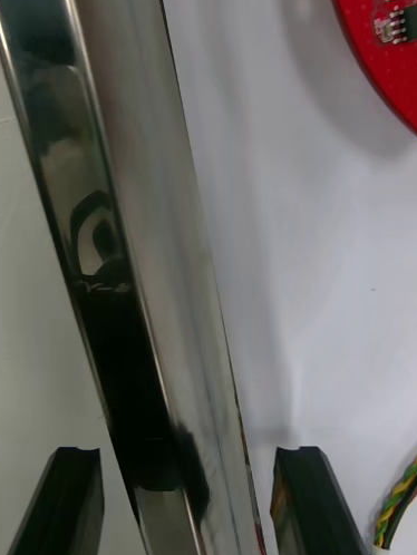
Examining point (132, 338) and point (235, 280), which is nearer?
point (132, 338)

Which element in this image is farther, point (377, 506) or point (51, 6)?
point (377, 506)

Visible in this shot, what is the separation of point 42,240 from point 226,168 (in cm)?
4.3

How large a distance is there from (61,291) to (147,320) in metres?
0.041

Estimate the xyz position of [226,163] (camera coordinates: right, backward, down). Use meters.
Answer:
(0.004, -0.088, -0.023)

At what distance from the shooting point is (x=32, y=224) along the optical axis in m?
0.095

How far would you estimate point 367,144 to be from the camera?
0.087 meters

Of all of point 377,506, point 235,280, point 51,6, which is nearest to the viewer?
point 51,6

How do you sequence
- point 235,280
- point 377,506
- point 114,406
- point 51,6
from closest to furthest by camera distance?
1. point 51,6
2. point 114,406
3. point 235,280
4. point 377,506

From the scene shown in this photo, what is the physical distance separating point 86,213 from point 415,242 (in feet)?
0.227

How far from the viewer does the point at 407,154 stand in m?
0.087

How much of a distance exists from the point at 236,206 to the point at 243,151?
0.012m

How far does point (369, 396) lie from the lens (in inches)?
4.32

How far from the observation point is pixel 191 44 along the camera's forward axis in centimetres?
7.9

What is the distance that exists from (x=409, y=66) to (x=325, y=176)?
0.026m

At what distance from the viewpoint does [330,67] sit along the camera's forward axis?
0.266 ft

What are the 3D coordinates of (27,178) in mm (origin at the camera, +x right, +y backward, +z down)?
(-39, -91, -21)

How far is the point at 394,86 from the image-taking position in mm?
69

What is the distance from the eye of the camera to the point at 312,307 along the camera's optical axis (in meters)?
0.100

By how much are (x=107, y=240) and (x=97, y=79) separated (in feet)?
0.072

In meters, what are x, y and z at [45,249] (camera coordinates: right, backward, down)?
(-0.037, -0.097, -0.006)

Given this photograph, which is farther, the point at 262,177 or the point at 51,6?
the point at 262,177

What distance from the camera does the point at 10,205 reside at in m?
0.093
